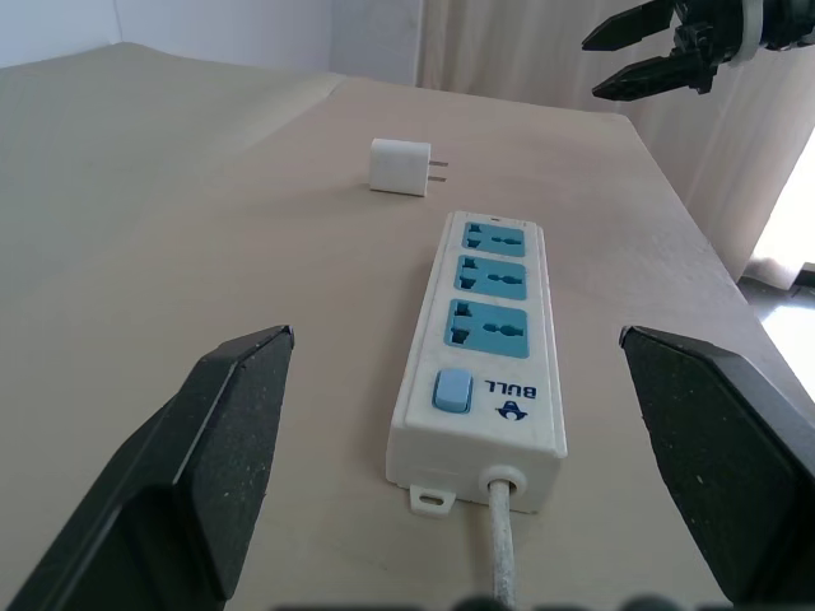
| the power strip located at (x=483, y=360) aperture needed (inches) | 2.2 |
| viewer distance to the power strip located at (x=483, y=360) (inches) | 7.4 |
